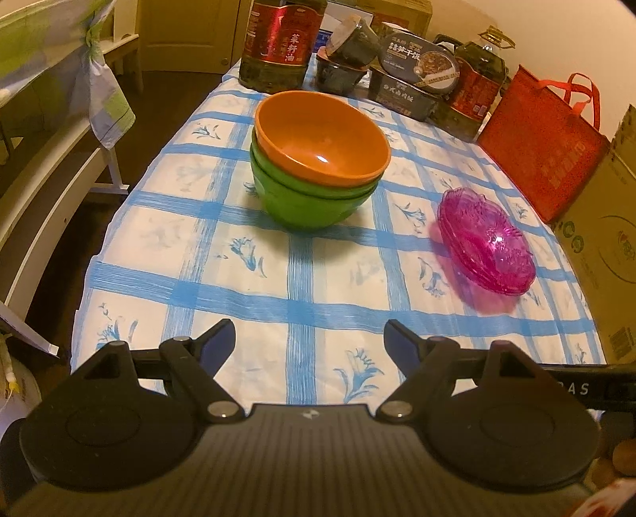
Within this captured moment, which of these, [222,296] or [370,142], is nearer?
[222,296]

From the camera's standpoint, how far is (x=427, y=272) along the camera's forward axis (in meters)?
0.352

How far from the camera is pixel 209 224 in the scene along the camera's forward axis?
0.318 metres

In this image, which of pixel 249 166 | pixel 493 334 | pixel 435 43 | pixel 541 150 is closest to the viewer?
pixel 493 334

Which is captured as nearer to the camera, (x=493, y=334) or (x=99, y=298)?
(x=99, y=298)

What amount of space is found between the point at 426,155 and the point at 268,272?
1.461 ft

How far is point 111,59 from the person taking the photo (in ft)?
3.049

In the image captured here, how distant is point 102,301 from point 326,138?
31.6 centimetres

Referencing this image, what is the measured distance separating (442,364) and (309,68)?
2.852 feet

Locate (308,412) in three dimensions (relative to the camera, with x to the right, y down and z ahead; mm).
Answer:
(0, 36, 59)

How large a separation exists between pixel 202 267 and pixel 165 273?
0.038 metres

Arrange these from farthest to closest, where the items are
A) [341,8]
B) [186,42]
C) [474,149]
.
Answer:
[186,42] → [341,8] → [474,149]

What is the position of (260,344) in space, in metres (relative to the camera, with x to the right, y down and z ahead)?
(-0.044, 0.082, 0.251)

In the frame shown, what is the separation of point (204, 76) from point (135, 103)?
0.545m

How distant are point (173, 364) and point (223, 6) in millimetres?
2047

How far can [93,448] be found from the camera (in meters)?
0.037

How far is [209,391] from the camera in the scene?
66 mm

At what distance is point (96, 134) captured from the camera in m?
0.629

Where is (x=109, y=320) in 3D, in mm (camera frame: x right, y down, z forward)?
(-182, 62, 219)

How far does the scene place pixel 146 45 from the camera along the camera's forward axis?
4.709ft

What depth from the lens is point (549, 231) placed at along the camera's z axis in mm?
545

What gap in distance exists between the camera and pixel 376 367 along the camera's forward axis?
262mm
